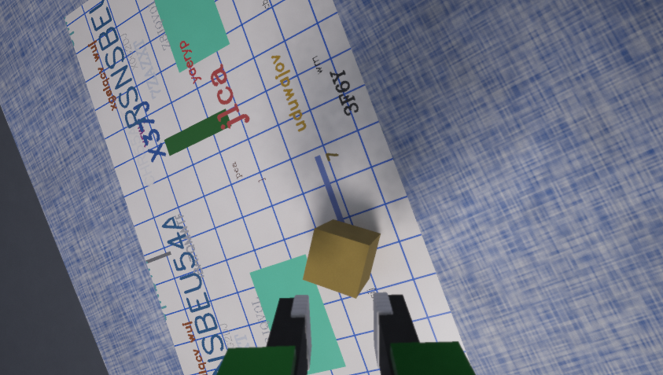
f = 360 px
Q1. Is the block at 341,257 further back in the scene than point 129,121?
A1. nope

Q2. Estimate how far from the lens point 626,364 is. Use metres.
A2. 0.201m

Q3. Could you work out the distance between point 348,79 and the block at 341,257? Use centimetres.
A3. 11.6cm

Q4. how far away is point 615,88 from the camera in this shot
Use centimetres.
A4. 19.5cm

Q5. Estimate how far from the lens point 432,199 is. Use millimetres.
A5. 227mm

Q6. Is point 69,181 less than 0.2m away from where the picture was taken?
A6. nope

